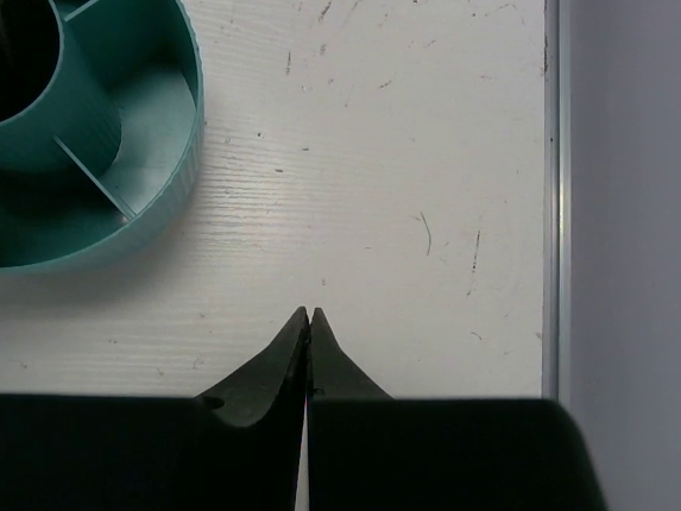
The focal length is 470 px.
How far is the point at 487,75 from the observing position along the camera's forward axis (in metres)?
0.331

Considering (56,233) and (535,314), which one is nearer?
(56,233)

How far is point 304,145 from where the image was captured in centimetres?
29.3

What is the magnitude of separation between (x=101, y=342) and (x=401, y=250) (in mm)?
188

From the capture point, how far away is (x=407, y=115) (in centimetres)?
31.3

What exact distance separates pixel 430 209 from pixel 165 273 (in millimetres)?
173

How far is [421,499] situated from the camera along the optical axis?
0.096 ft

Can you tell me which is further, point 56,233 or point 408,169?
point 408,169

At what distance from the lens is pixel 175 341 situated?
0.265 meters

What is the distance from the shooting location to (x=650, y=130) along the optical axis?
0.318 m

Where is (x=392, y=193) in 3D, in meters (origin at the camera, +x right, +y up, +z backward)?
(0.034, 0.041, -0.306)

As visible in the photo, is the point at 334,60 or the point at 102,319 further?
the point at 334,60

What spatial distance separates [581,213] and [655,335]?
0.102 m

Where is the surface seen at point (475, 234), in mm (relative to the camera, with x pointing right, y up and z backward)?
(92, 14, -320)

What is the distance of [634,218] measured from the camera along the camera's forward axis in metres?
0.324

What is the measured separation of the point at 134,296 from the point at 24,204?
0.072 m

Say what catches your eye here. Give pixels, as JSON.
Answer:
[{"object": "organiser", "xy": [180, 46]}]

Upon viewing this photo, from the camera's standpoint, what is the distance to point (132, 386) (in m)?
0.258
